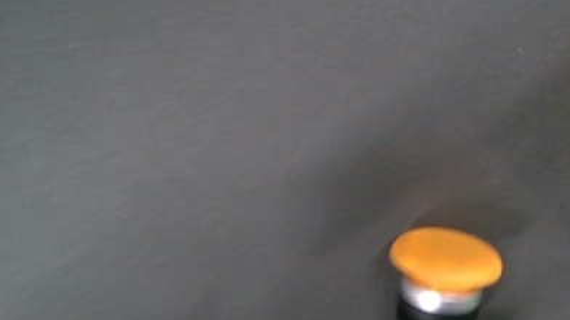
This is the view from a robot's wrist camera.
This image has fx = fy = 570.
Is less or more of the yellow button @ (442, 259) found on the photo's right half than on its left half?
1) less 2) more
2)
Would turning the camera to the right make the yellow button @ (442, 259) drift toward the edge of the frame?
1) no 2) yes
1)
